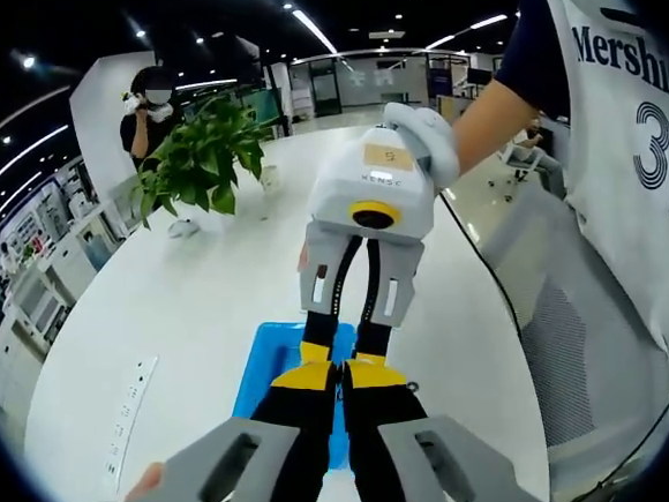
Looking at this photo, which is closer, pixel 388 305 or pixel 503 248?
pixel 388 305

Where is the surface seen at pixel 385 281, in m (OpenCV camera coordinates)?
(0.036, 0.021, 0.166)

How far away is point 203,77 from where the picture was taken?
12.612 ft

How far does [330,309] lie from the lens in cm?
16.5

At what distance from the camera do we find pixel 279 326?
290mm

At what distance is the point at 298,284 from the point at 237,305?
0.380 ft

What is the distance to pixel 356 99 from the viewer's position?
18.567ft

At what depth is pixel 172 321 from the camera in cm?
37.8

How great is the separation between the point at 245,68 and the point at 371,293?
1955 mm

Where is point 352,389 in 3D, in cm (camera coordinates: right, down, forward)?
(0.7, 5.2, 8.1)

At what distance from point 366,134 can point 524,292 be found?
396mm

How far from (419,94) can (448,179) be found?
695.6cm

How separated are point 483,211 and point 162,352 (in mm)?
2399

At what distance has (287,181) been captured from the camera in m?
0.823

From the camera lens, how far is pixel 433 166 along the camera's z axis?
4.96 inches

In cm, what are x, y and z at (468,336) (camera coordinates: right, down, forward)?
(18.2, 11.6, 28.1)

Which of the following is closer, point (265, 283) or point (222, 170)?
point (265, 283)

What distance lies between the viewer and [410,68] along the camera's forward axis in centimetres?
484.3

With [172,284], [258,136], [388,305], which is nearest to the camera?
[388,305]

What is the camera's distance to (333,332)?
162mm

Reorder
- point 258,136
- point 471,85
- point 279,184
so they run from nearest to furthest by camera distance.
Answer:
1. point 258,136
2. point 279,184
3. point 471,85

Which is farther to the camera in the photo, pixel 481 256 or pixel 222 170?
pixel 222 170

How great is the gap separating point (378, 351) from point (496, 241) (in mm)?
355
